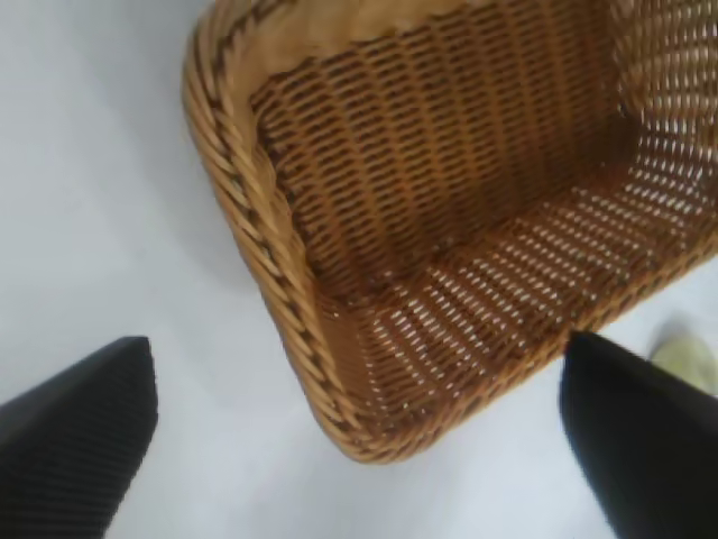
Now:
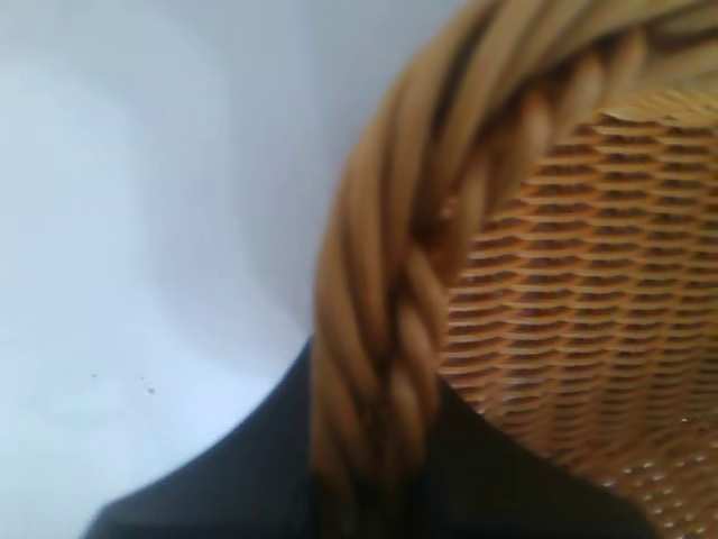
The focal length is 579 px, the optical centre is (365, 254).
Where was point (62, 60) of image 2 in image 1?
[39, 36]
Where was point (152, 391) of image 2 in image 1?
[145, 258]
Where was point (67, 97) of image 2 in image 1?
[47, 59]
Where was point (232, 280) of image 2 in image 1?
[179, 167]
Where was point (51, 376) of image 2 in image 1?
[75, 256]
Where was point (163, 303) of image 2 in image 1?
[138, 191]
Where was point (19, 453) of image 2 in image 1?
[65, 319]
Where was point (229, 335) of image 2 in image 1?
[187, 208]
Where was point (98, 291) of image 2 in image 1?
[93, 189]
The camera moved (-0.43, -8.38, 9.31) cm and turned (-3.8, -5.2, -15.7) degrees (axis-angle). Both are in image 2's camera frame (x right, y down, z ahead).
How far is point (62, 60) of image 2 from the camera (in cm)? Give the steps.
In image 1: (39, 36)
Lens distortion: small
Corrected for the turn = (39, 36) rotated by (3.8, 5.2, 15.7) degrees = (170, -72)
Shift in y = -72 − 60 = -132 px
Pixels from centre = -72 − 254 = -326 px
Depth = (focal length × move down − pixels from centre × move ahead) / shift = (579 × (-8.38) − (-326) × 9.31) / (-132) = (-4852.02 − (-3035.06)) / (-132) = -1816.96 / (-132) = 13.8 cm
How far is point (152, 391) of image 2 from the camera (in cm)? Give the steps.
In image 1: (145, 258)
Lens distortion: small
Corrected for the turn = (145, 258) rotated by (3.8, 5.2, 15.7) degrees = (214, 169)
Shift in y = 169 − 391 = -222 px
Pixels from centre = 169 − 254 = -85 px
Depth = (focal length × move down − pixels from centre × move ahead) / shift = (579 × (-8.38) − (-85) × 9.31) / (-222) = (-4852.02 − (-791.35)) / (-222) = -4060.67 / (-222) = 18.3 cm
